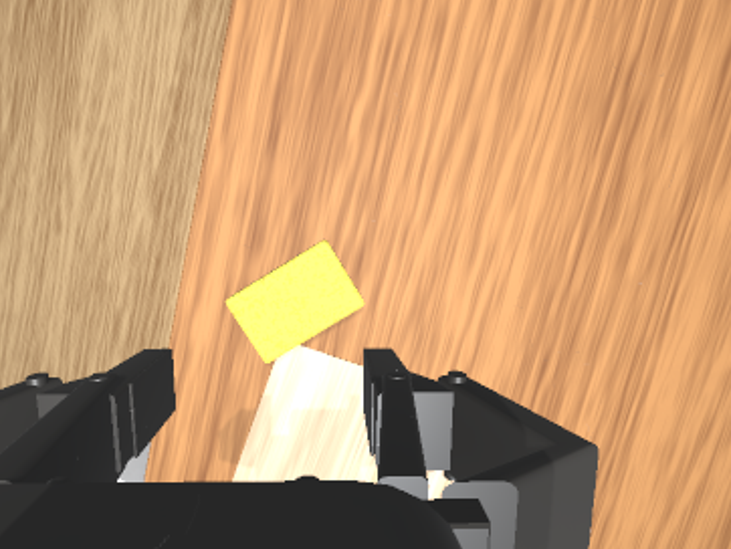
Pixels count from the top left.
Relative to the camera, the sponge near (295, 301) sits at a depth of 376 millimetres.
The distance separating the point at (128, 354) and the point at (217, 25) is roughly 836 millimetres.
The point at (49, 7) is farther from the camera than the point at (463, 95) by 499 millimetres.
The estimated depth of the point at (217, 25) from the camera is 939 millimetres.
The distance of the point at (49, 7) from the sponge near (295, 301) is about 1060 millimetres.
